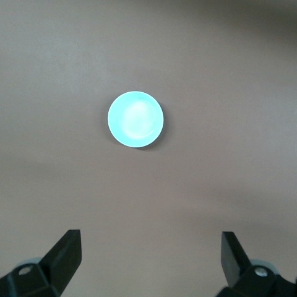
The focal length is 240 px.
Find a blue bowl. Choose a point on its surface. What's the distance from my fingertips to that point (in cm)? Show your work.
Where the fingertips would meet: pixel (153, 236), depth ≈ 16.4 cm
Blue bowl: pixel (136, 120), depth ≈ 55.5 cm
Ahead = object depth - fingertip depth = 55.5 - 16.4 = 39.1 cm
Right of the fingertips ≈ -6.5 cm
Down from the fingertips ≈ -12.7 cm
Total distance = √(ahead² + right² + down²) = √(39.1² + (-6.5)² + (-12.7)²) = 41.6 cm
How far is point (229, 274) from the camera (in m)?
0.128
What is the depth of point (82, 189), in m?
0.577
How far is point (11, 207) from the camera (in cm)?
58.0
